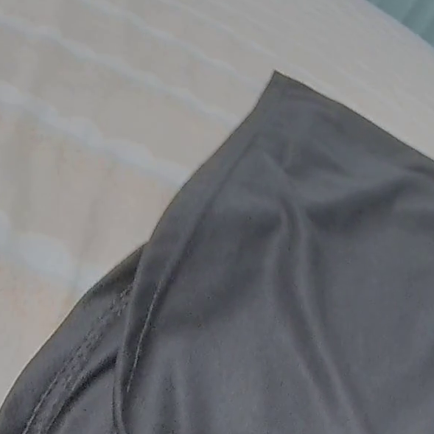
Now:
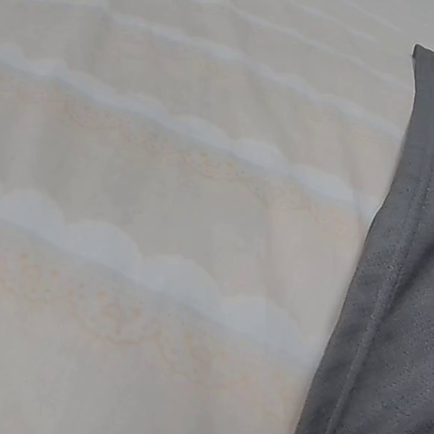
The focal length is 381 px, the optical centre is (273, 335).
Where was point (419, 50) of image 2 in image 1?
[276, 77]
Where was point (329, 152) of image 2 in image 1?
[72, 213]
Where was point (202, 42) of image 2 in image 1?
out of view
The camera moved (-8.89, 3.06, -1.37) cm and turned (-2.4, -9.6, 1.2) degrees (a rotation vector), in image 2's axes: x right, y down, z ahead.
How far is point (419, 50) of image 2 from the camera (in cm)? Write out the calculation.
Same point in image 1: (276, 77)
Lens distortion: too large to triangulate
Estimated depth ≈ 28.7 cm
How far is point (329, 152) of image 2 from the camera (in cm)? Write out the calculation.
Same point in image 1: (72, 213)
Lens distortion: too large to triangulate
Estimated depth ≈ 17.2 cm
